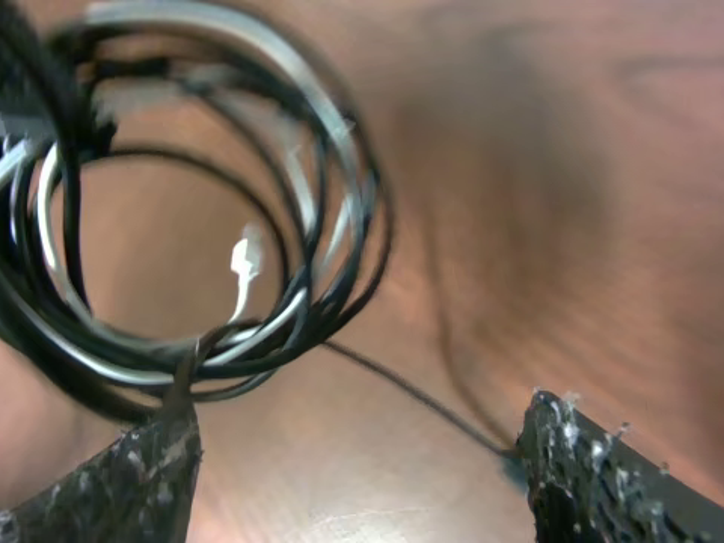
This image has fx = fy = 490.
For this image, determine the depth of the point at (614, 177).
A. 152 mm
B. 72 mm
C. 681 mm
D. 322 mm
Answer: D.
For this image, determine the depth of the point at (592, 35).
A. 235 mm
B. 617 mm
C. 1000 mm
D. 381 mm
Answer: D.
For this image, determine the depth of the point at (220, 252).
A. 436 mm
B. 776 mm
Answer: A.
For this image, determine the depth of the point at (673, 356).
A. 265 mm
B. 163 mm
Answer: A.
For this image, determine the depth of the point at (472, 257).
A. 187 mm
B. 337 mm
Answer: B.
For this image, determine the depth of the point at (646, 445).
A. 252 mm
B. 117 mm
Answer: A.
